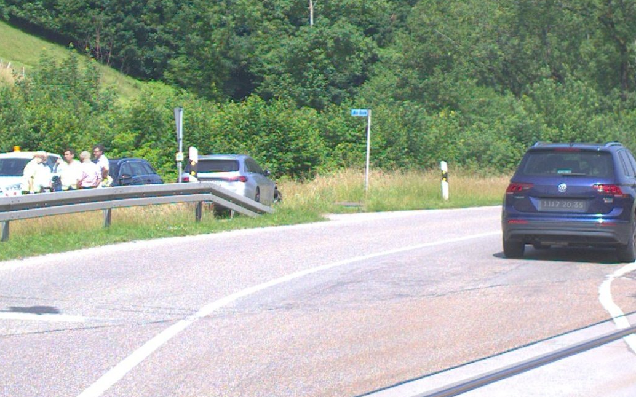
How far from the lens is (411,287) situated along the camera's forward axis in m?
21.5

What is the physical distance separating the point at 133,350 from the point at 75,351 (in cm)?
41

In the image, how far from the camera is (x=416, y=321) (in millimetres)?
17047

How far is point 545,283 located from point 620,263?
4521mm

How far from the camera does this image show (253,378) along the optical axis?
12854mm

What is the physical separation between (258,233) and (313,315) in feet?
42.0

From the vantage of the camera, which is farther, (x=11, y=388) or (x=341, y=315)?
(x=341, y=315)

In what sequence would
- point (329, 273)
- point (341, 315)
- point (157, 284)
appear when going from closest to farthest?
1. point (341, 315)
2. point (157, 284)
3. point (329, 273)

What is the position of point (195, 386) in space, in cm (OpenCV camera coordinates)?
(-72, 111, 1247)

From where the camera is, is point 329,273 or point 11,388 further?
point 329,273

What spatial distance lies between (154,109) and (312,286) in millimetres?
56286

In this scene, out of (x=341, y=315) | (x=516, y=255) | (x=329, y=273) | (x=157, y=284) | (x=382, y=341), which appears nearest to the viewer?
(x=382, y=341)

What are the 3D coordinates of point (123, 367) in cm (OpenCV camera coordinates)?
(-121, 105, 1317)

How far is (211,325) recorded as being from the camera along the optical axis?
52.9 ft

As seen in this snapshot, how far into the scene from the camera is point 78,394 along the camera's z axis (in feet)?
38.7

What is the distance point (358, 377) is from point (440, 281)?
29.5ft

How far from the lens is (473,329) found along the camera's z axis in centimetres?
1635

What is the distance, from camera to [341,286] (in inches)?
833

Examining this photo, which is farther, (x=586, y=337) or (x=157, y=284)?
(x=157, y=284)

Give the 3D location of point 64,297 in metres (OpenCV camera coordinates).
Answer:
(-2.24, 0.87, 18.64)

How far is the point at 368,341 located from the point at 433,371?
172 cm

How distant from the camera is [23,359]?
13518 millimetres

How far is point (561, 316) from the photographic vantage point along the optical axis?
1782 cm
